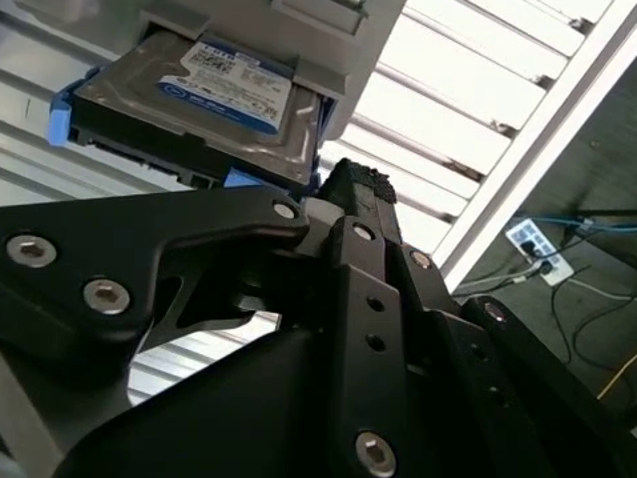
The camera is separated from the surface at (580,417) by 3.7 inches.
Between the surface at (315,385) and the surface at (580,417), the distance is 2.0 inches.
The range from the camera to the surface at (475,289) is 59.4 inches.
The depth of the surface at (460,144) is 14.8 inches.
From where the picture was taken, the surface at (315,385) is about 3.1 inches away.
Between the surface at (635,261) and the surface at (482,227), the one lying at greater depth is the surface at (635,261).
